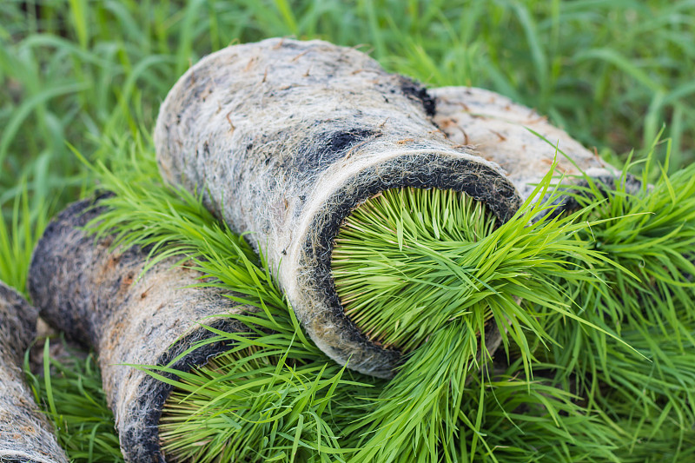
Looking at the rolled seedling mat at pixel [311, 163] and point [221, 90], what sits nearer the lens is the rolled seedling mat at pixel [311, 163].
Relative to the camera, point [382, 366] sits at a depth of 70.4 cm.
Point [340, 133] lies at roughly 69.1 cm from the camera.
